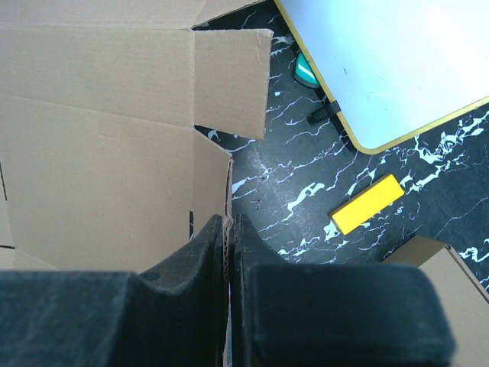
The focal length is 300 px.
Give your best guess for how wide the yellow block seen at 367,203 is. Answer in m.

About 0.031 metres, judging by the image.

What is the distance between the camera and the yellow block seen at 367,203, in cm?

The yellow block seen at 367,203 sits about 35.2 centimetres away.

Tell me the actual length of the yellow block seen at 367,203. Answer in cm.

around 9.0 centimetres

